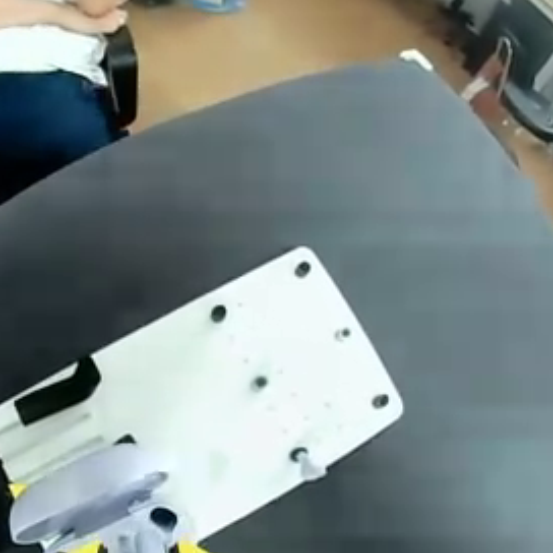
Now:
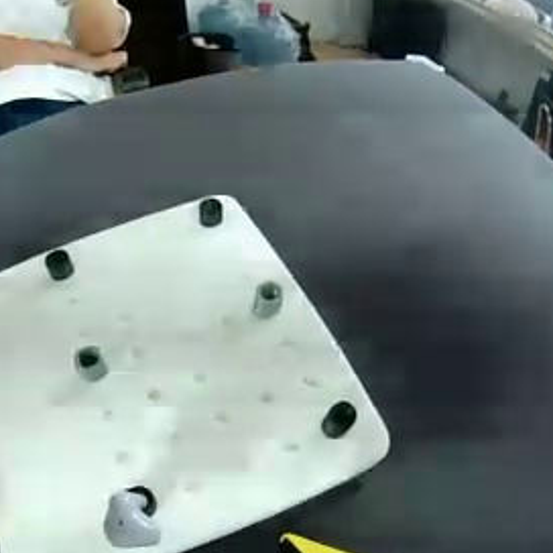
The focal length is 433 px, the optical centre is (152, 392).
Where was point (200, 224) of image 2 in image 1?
[296, 277]
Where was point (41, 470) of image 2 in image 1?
[243, 448]
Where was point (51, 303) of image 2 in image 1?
[218, 343]
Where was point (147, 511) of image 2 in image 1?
[305, 461]
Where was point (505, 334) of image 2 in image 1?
[464, 338]
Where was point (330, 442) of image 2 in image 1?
[377, 414]
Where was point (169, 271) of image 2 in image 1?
[286, 316]
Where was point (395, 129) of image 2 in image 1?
[402, 161]
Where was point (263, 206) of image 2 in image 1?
[327, 254]
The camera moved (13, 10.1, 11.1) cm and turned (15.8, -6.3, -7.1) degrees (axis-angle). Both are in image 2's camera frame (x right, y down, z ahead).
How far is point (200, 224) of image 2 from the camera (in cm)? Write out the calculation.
In image 1: (296, 277)
Lens distortion: too large to triangulate
Estimated depth ≈ 20.8 cm
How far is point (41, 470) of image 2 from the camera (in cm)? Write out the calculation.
In image 1: (243, 448)
Lens distortion: small
Corrected for the turn = (243, 448) rotated by (-15.8, 6.3, 7.1) degrees = (288, 597)
Shift in x = 288 - 41 = 247 px
Pixels from centre = 288 - 152 = 136 px
Depth = (focal length × move right - pixels from centre × move ahead) / shift = (433 × 13 - 136 × 11.1) / 247 = (5629 - 1509.6) / 247 = 4119.4 / 247 = 16.7 cm
